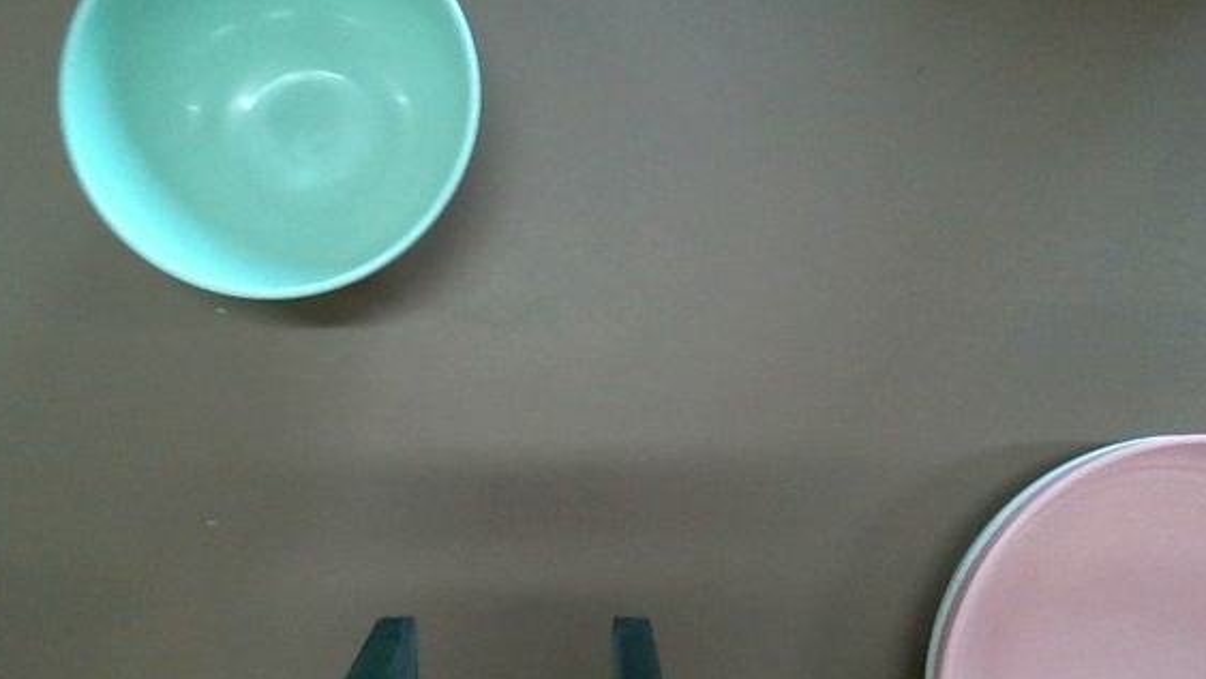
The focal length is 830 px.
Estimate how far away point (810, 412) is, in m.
0.329
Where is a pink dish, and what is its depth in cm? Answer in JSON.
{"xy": [1087, 639], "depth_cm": 32.7}
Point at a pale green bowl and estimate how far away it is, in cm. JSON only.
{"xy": [268, 93], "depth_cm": 30.5}
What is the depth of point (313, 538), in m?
0.322
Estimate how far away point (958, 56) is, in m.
0.334
